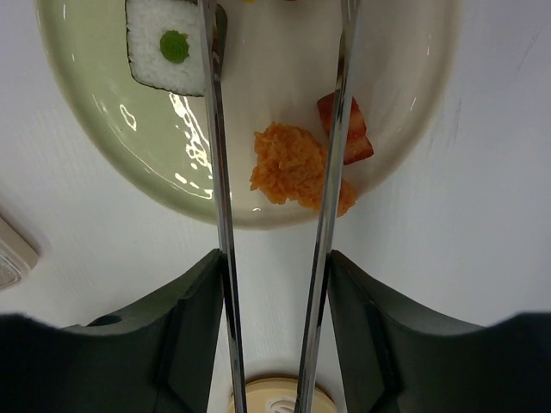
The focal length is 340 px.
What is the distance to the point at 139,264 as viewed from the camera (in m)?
0.27

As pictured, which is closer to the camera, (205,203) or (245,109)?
(245,109)

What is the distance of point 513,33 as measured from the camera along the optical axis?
169 millimetres

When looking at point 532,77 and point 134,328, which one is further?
point 532,77

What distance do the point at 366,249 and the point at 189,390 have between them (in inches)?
7.13

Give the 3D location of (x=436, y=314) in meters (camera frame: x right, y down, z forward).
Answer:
(0.036, 0.024, 0.076)

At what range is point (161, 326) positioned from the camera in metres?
0.07

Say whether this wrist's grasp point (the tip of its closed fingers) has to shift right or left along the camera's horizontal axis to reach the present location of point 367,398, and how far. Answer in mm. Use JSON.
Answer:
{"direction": "right", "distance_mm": 22}

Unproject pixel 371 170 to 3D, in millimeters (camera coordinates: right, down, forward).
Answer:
(56, -24, 202)

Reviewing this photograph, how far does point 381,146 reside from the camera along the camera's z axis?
0.20m

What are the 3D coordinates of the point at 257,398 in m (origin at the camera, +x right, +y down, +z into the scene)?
(-0.021, 0.188, 0.333)

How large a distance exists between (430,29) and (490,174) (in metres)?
0.10

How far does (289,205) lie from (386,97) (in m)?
0.09

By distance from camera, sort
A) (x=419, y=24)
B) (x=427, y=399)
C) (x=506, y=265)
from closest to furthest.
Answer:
(x=427, y=399), (x=419, y=24), (x=506, y=265)

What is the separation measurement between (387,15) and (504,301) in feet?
0.76

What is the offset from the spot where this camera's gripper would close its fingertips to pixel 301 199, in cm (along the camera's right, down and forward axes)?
(1.4, -2.5, 3.3)

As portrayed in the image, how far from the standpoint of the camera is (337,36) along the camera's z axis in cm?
17.0

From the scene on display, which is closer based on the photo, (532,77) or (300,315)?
(532,77)

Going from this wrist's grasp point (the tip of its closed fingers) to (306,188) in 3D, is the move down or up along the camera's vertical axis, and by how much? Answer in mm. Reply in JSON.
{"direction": "up", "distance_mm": 31}

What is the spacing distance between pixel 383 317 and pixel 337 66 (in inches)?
5.66

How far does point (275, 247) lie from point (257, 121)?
0.311ft

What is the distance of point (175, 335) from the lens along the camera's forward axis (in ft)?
0.24

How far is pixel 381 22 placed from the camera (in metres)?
0.17

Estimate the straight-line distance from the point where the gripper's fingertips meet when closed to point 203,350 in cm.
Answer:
5.8

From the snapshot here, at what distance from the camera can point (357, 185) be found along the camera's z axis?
0.675 feet

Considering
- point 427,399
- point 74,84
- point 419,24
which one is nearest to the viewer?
point 427,399

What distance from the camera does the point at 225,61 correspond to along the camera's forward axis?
179 millimetres
